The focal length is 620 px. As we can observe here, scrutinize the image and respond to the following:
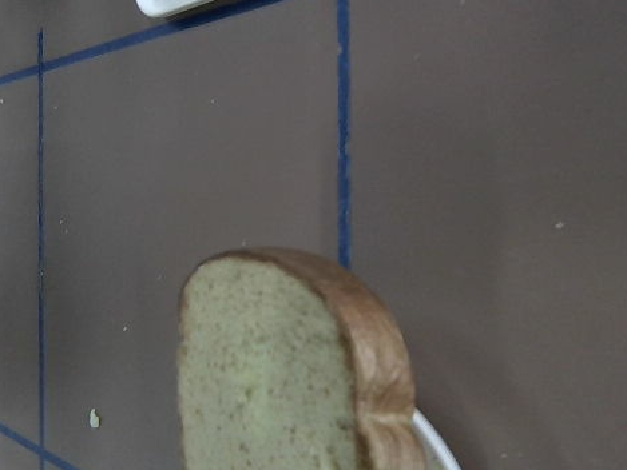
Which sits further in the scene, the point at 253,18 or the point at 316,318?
the point at 253,18

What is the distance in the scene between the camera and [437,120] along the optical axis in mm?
328

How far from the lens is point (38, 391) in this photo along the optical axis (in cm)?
65.5

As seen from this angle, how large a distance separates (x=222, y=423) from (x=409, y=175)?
0.195 m

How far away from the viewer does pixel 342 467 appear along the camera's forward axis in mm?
153

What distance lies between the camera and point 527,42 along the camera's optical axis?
293 millimetres

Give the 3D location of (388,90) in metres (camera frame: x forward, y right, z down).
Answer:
(0.347, 0.043, -0.083)

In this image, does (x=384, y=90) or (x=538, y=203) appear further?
(x=384, y=90)

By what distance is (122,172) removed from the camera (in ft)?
1.747

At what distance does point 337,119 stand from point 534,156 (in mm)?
124

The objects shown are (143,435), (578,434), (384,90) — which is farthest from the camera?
(143,435)

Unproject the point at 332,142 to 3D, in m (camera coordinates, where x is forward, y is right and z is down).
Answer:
(0.377, 0.011, -0.057)

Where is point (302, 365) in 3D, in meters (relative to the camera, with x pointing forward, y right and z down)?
(0.162, -0.003, 0.034)

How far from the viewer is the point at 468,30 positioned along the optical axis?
31.3 centimetres

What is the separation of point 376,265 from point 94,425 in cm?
36.2

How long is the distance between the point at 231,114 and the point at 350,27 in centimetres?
11.5

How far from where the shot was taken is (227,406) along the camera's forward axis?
18.5cm

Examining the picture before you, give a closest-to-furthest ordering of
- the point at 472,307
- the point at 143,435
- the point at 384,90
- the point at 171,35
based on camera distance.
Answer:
the point at 472,307
the point at 384,90
the point at 171,35
the point at 143,435

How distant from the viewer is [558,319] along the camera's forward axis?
0.958ft

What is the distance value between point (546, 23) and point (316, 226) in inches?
6.93

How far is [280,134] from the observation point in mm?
406

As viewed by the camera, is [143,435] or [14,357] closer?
[143,435]

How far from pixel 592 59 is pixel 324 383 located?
20.6 cm
